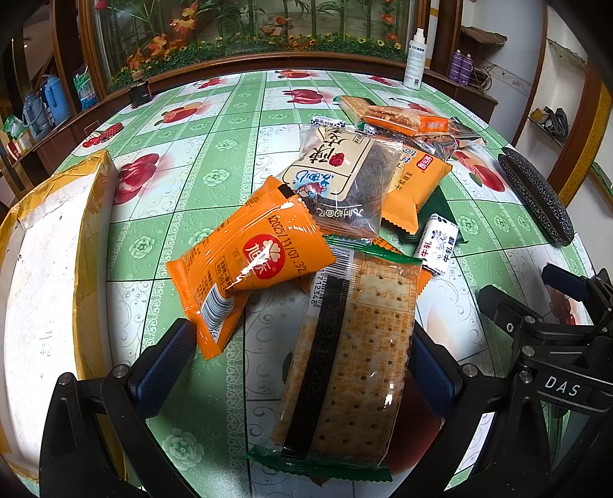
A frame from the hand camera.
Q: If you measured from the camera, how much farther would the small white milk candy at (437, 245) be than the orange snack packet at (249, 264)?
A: approximately 1.1 inches
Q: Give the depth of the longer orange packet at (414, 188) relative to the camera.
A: approximately 5.4 inches
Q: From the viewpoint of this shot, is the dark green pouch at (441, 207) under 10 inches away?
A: yep
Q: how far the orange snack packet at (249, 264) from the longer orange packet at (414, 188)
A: approximately 4.6 inches
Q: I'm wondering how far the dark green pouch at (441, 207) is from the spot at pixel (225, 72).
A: approximately 47.2 inches
